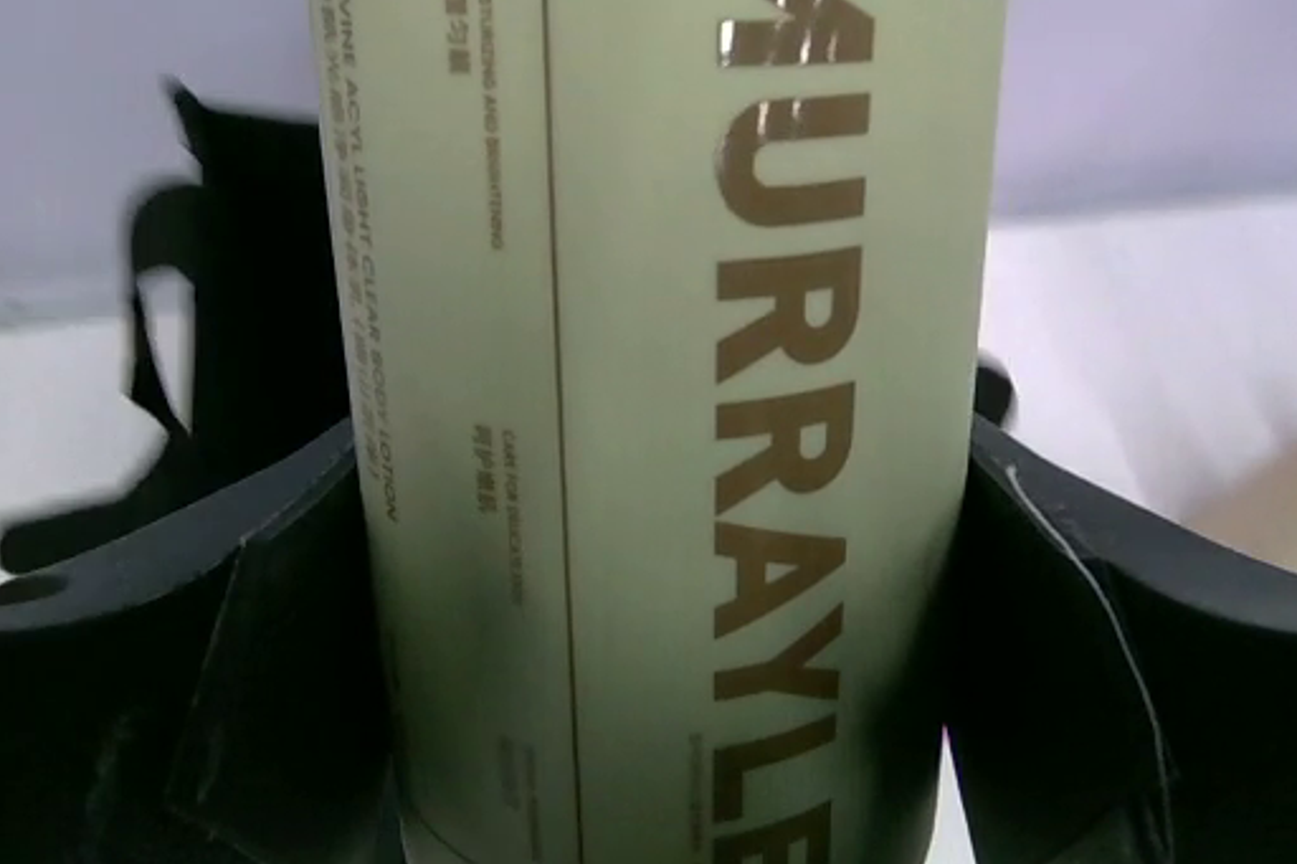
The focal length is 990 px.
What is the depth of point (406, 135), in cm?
8.0
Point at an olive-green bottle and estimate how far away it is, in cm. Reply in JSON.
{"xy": [662, 305], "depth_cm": 7.7}
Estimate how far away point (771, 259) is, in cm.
7.8
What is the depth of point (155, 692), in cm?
6.8
